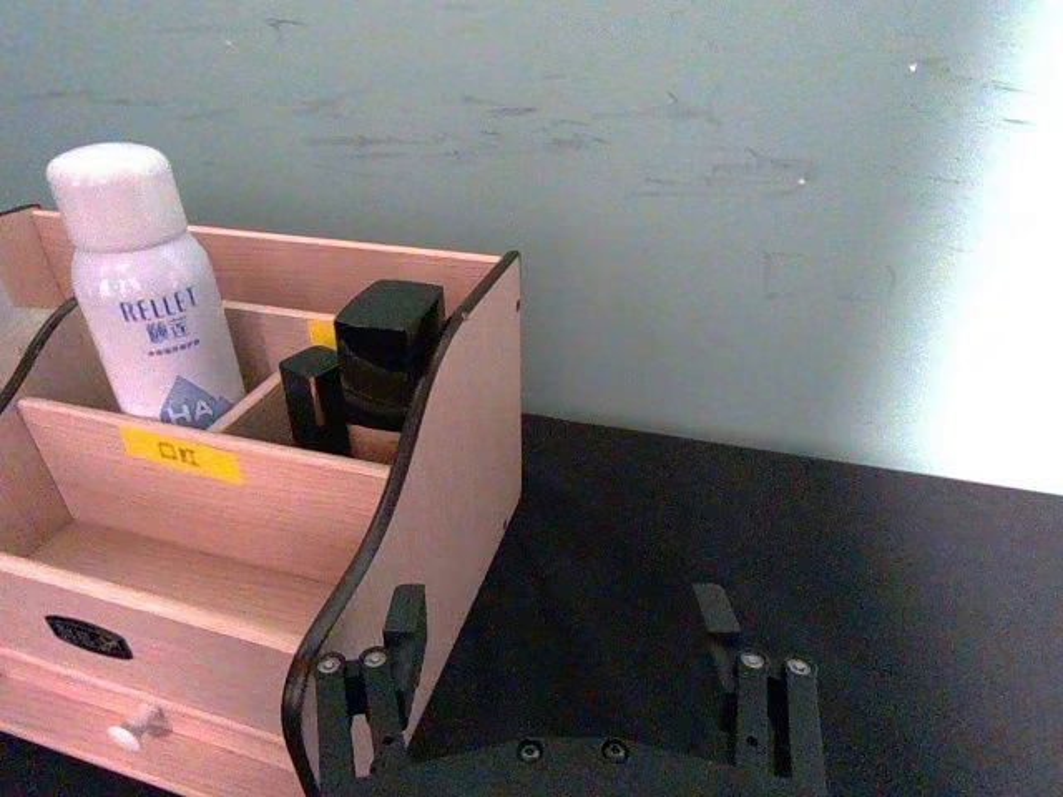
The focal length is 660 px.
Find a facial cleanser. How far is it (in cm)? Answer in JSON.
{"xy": [151, 299], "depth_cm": 21.6}
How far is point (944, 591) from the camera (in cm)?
29.5
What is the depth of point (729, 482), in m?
0.361
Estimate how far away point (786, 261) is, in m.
0.345
